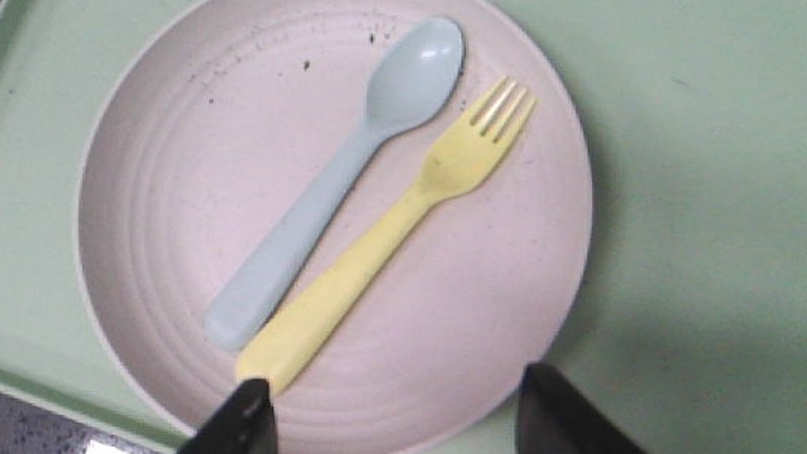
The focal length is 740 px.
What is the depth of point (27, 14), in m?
0.343
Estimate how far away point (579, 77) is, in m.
0.309
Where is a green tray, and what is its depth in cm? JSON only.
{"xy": [716, 57], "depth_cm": 30.5}
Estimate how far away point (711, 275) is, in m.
0.285
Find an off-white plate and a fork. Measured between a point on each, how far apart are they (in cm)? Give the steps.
Off-white plate: pixel (224, 118), depth ≈ 31.8 cm
Fork: pixel (475, 143), depth ≈ 29.8 cm
Offset in the image plane ≈ 10.6 cm
Depth offset = 31.8 − 29.8 = 2.0 cm
Distance = √(offset in the image plane² + depth offset²) = √(10.6² + 2.0²) = 10.8 cm
